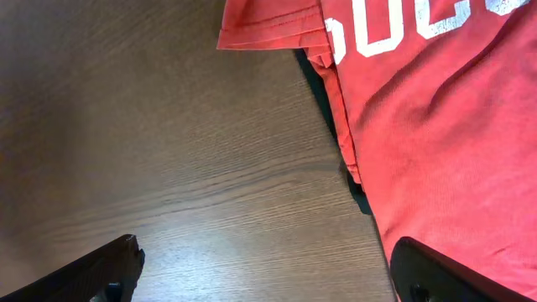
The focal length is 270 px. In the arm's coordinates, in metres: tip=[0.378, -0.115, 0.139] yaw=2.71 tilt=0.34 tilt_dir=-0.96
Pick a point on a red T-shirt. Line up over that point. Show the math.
Red T-shirt: at (424, 63)
Spot straight below the gripper: (318, 149)
Offset right in the picture ≈ 0.064 m
Offset up in the picture ≈ 0.068 m
Picture right, in the arm's axes = (cos(yaw), sin(yaw)) = (cos(2.71), sin(2.71)) = (-0.908, 0.418)
Picture up, in the arm's axes = (-sin(yaw), cos(yaw)) = (-0.418, -0.908)
Move = offset right · picture right + offset up · picture up = 0.064 · (-0.908, 0.418) + 0.068 · (-0.418, -0.908) = (-0.087, -0.035) m
Goal = tip + move = (0.378, -0.115) + (-0.087, -0.035) = (0.291, -0.150) m
Distance to move = √((-0.087)² + (-0.035)²) = 0.094 m
Lined up before the move (within 0.02 m)? 0.094 ≥ 0.02, so no
